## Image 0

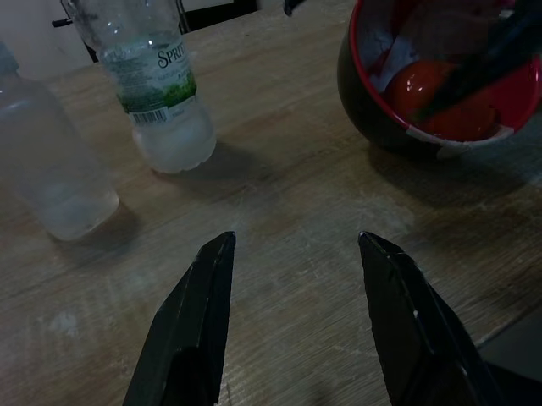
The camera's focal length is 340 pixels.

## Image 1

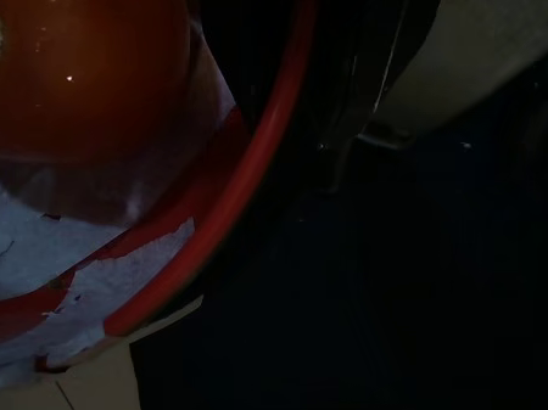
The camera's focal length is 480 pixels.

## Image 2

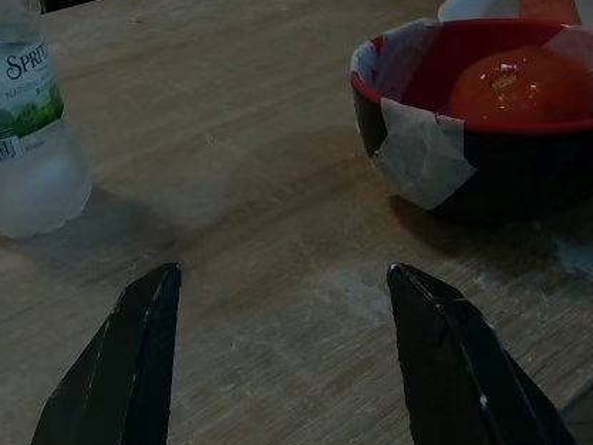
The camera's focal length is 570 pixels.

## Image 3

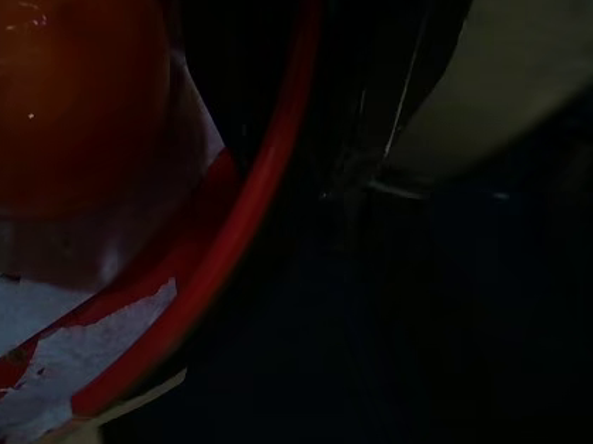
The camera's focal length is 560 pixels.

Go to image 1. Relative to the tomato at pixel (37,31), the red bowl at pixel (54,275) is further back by 3.5 cm.
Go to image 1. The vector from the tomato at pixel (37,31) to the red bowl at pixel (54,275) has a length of 6.4 cm.
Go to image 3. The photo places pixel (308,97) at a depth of 6.2 cm.
